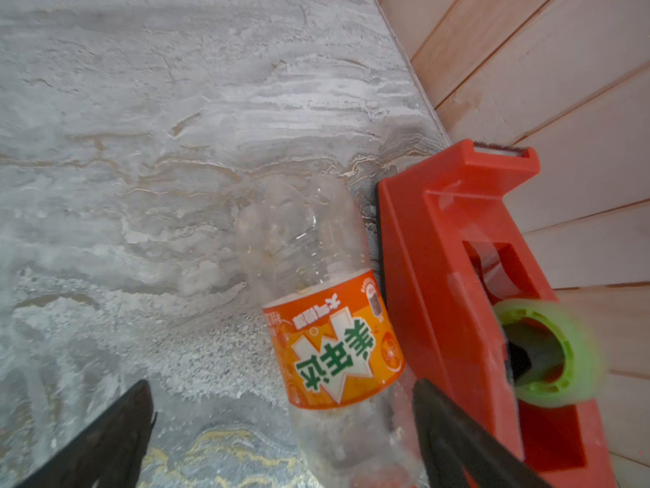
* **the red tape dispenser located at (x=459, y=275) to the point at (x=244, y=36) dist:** 0.200 m
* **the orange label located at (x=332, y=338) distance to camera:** 0.111 m
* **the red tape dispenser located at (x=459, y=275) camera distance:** 0.132 m
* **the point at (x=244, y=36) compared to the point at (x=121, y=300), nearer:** the point at (x=121, y=300)
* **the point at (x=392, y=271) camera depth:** 0.171 m
